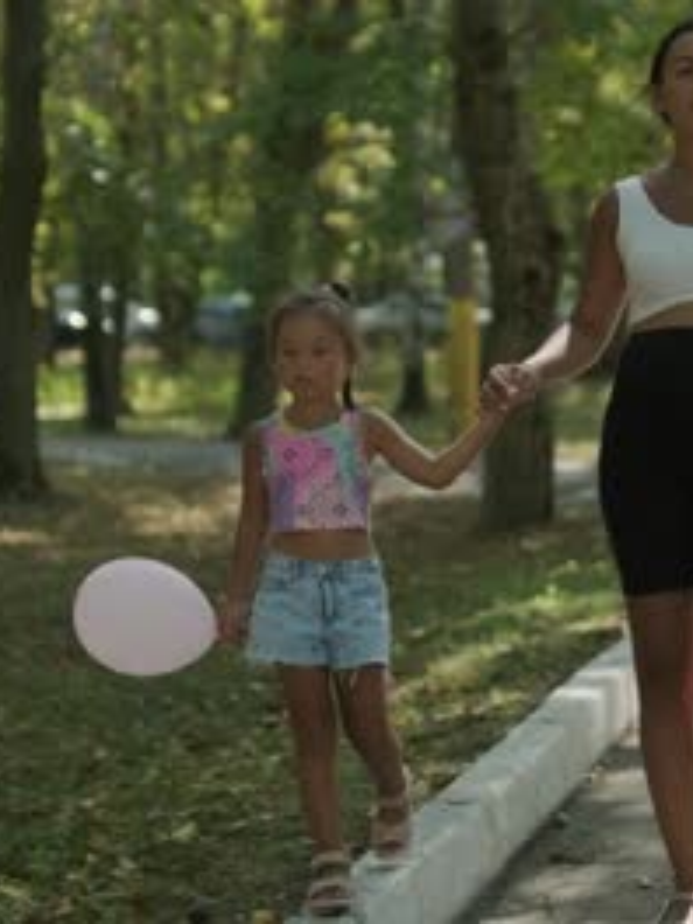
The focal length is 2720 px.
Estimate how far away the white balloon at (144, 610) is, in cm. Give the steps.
Endpoints: (71, 616), (216, 617)
Physical size ≈ 30.6 cm
Size in the image = √((216 - 71)² + (617 - 616)²) = 145 px
Depth = focal length · physical size / size in the image = 2720 · 30.6 / 145 = 574.0 cm
